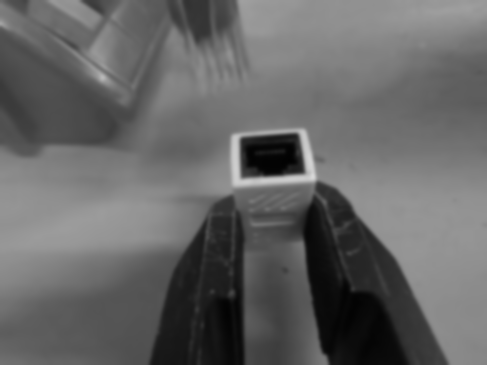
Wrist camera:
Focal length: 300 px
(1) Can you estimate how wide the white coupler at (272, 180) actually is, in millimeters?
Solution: 21 millimeters
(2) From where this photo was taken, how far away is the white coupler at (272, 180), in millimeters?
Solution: 76 millimeters
